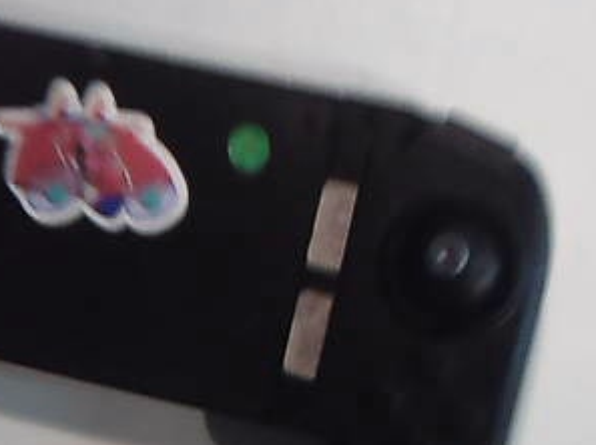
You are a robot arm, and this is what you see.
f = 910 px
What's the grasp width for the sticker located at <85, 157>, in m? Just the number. 0.036
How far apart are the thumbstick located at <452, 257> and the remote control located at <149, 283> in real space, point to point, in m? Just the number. 0.071
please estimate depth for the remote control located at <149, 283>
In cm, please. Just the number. 20.9
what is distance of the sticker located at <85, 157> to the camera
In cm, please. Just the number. 20.9
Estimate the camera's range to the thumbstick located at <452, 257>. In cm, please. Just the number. 18.8
